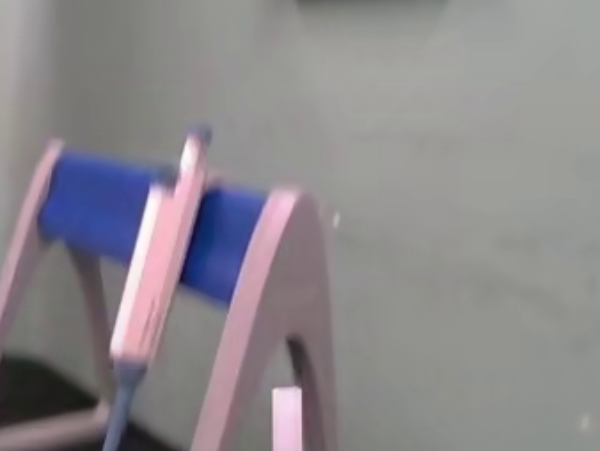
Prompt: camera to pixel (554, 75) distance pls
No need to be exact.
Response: About 66 cm

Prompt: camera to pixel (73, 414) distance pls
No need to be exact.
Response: About 69 cm

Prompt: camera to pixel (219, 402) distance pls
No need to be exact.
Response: About 38 cm

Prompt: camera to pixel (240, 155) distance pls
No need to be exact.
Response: About 96 cm

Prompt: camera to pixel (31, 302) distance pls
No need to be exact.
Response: About 149 cm

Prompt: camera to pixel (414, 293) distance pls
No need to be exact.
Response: About 78 cm

